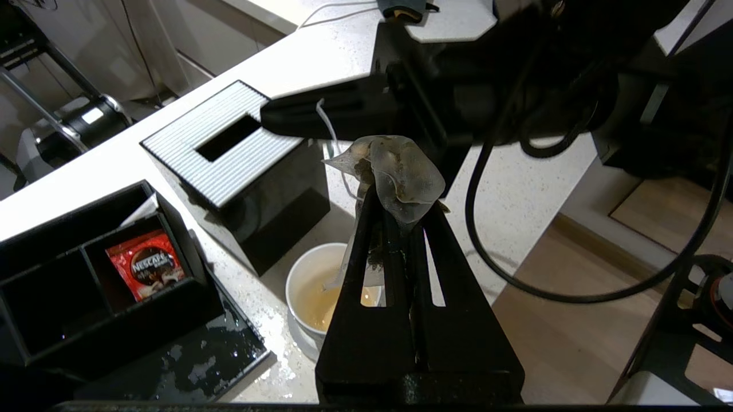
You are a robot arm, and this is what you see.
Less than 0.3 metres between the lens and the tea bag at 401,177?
yes
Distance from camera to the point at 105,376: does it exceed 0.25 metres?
yes
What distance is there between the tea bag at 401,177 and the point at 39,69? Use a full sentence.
The straight-line distance between the tea bag at 401,177 and the point at 39,69 is 1.665 metres.
